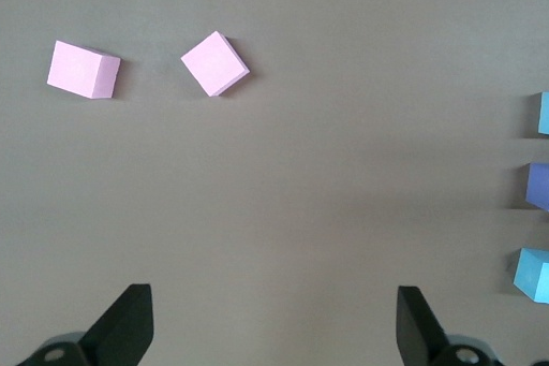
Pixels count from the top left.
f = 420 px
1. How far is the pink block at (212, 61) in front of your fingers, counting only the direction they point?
0.396 m
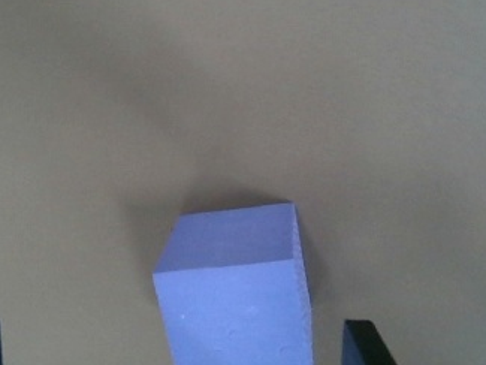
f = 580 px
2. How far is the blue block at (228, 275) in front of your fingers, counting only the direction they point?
0.067 m
